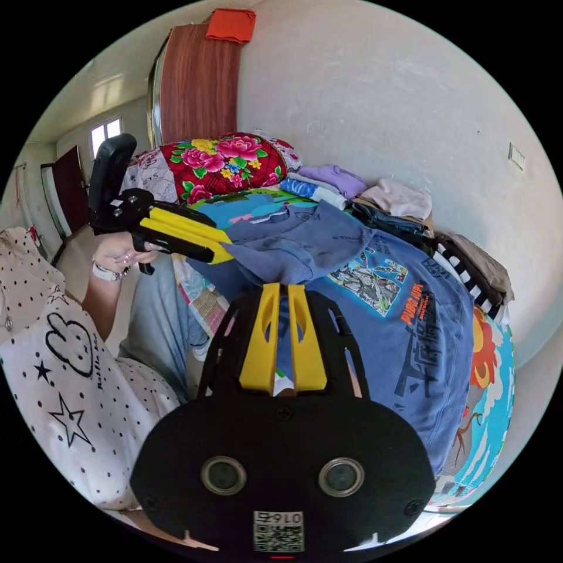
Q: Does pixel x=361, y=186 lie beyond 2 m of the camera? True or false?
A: False
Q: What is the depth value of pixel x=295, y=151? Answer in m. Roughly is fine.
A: 0.82 m
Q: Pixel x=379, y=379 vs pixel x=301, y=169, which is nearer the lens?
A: Pixel x=379, y=379
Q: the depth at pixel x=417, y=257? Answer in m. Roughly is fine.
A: 0.41 m
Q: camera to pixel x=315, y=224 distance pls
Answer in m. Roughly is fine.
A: 0.48 m
